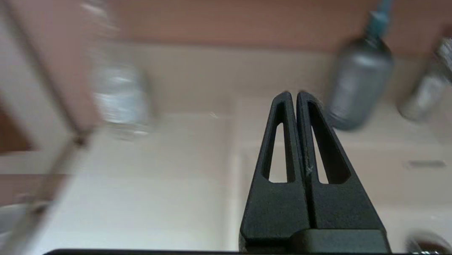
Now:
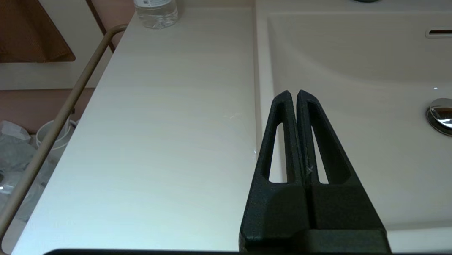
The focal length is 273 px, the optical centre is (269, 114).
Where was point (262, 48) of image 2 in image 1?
[233, 203]
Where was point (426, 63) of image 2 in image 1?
[407, 190]
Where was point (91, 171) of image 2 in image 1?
out of view
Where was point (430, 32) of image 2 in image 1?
[410, 164]
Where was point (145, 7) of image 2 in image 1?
[116, 123]
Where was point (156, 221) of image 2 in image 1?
out of view
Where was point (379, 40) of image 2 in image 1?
[359, 168]
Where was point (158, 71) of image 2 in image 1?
[120, 204]
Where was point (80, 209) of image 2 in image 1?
out of view
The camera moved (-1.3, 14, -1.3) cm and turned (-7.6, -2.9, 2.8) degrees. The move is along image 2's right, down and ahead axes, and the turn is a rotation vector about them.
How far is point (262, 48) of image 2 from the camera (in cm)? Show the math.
Same point in image 1: (233, 203)
Lens distortion: small
Corrected for the turn = (233, 203) rotated by (7.6, 2.9, -2.8) degrees = (251, 165)
Disparity in y = 165 - 48 = 117 px
Pixels from centre = 165 - 114 = 51 px
Depth = (focal length × move down - pixels from centre × move ahead) / disparity = (273 × 14 - 51 × (-1.3)) / 117 = (3822 - (-66.3)) / 117 = 3888.3 / 117 = 33.2 cm
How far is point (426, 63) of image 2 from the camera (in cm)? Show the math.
Same point in image 1: (407, 190)
Lens distortion: small
Corrected for the turn = (407, 190) rotated by (7.6, 2.9, -2.8) degrees = (424, 147)
Disparity in y = 147 - 63 = 84 px
Pixels from centre = 147 - 114 = 33 px
Depth = (focal length × move down - pixels from centre × move ahead) / disparity = (273 × 14 - 33 × (-1.3)) / 84 = (3822 - (-42.9)) / 84 = 3864.9 / 84 = 46.0 cm
